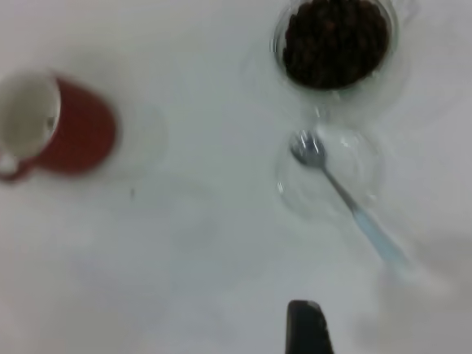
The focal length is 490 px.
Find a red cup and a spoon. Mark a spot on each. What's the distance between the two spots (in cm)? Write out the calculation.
Red cup: pixel (45, 122), depth ≈ 43.9 cm
Spoon: pixel (308, 150), depth ≈ 42.1 cm
Difference across the image ≈ 23.0 cm
Depth difference = 43.9 − 42.1 = 1.8 cm
Distance = √(difference across the image² + depth difference²) = √(23.0² + 1.8²) = 23.1 cm
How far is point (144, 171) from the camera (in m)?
0.466
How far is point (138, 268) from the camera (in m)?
0.460
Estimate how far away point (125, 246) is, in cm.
46.6
